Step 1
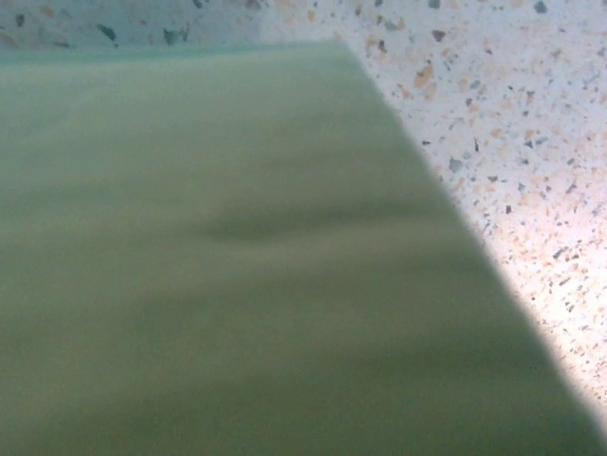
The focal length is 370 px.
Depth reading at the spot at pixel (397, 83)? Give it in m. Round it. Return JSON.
{"value_m": 0.08}

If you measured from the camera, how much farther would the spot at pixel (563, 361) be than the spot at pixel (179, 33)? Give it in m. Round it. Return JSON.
{"value_m": 0.10}

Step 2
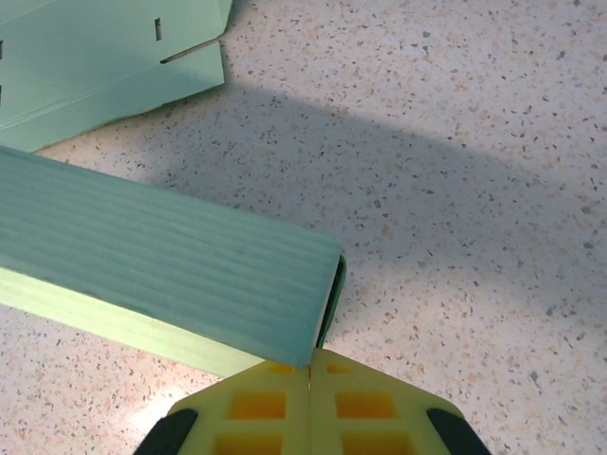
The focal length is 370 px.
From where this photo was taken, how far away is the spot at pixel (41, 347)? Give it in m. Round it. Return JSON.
{"value_m": 0.24}

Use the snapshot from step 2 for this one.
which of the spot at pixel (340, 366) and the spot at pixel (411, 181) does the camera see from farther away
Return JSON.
{"value": "spot at pixel (411, 181)"}

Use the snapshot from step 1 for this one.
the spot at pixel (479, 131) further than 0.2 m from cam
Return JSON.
{"value": false}

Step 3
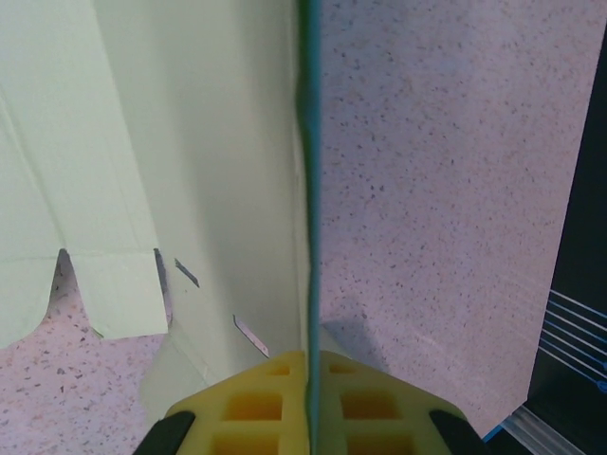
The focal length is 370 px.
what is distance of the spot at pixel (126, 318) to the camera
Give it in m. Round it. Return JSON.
{"value_m": 0.19}

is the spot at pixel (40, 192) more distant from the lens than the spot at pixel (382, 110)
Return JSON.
{"value": false}

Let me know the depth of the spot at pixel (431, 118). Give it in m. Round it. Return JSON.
{"value_m": 0.26}

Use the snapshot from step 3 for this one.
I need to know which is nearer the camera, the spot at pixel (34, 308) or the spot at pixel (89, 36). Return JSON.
{"value": "spot at pixel (89, 36)"}

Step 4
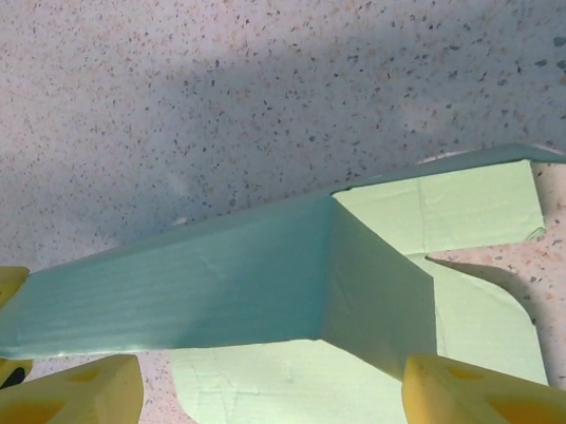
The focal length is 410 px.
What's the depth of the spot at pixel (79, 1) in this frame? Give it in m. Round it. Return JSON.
{"value_m": 0.31}

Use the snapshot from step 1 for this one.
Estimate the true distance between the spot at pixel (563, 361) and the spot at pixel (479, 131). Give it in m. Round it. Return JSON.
{"value_m": 0.13}

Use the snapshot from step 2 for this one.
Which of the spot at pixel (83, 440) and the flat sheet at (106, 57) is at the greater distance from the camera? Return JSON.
{"value": "flat sheet at (106, 57)"}

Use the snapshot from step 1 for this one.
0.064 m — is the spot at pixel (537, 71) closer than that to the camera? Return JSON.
{"value": false}

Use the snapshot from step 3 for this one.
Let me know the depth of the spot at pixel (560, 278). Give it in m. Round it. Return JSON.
{"value_m": 0.46}

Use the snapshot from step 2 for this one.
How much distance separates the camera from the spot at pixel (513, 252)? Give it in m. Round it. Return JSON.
{"value_m": 0.18}

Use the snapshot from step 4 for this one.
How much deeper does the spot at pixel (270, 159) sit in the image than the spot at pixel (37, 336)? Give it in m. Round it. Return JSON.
{"value_m": 0.11}

